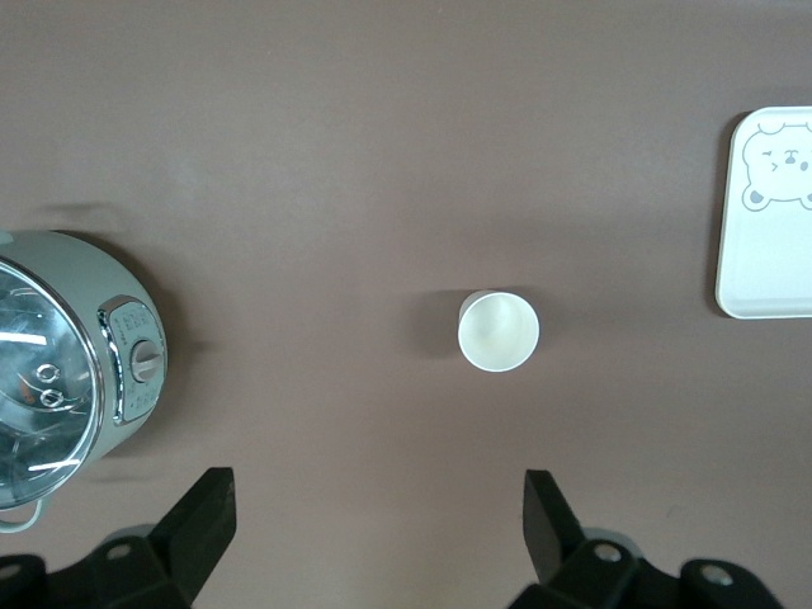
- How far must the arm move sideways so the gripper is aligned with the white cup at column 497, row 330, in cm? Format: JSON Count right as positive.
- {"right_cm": 10.7}
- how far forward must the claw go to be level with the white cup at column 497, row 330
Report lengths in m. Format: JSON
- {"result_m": 0.384}
